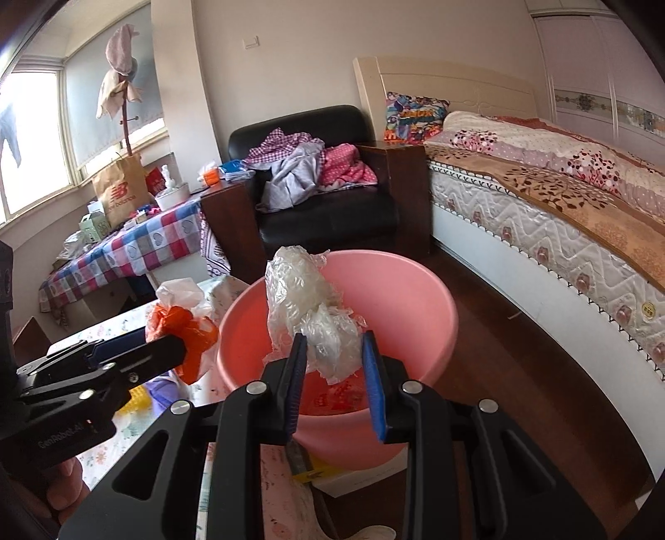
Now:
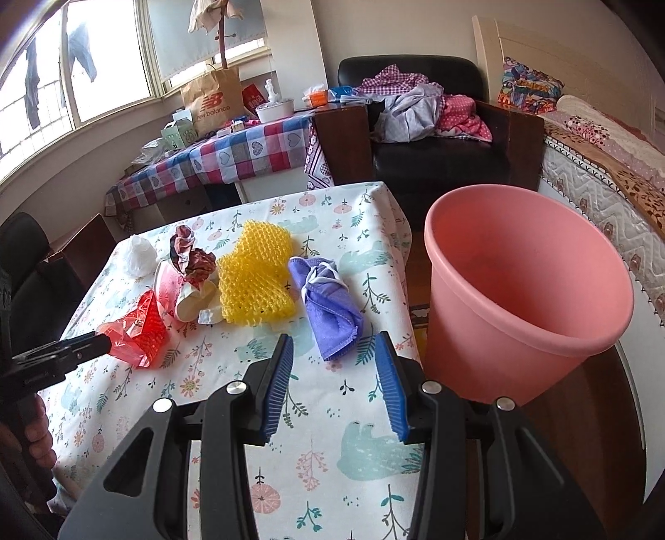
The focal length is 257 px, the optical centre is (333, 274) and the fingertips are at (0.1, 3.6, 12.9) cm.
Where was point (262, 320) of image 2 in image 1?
[136, 409]
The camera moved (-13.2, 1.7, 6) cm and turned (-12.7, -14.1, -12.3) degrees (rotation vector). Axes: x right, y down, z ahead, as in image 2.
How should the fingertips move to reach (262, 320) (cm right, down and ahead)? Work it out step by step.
Same point in image 1: (136, 409)
Lens distortion: too large to triangulate
Estimated depth ≈ 20.1 cm
Right of the camera ≈ -5.8 cm
Down from the camera ≈ 3.8 cm
Offset = (right, down, depth) - fingertips = (-5.8, 3.8, 20.1) - (0.1, 3.6, 12.9) = (-5.9, 0.2, 7.2) cm
If I closed now, would that point be between the fingertips? no
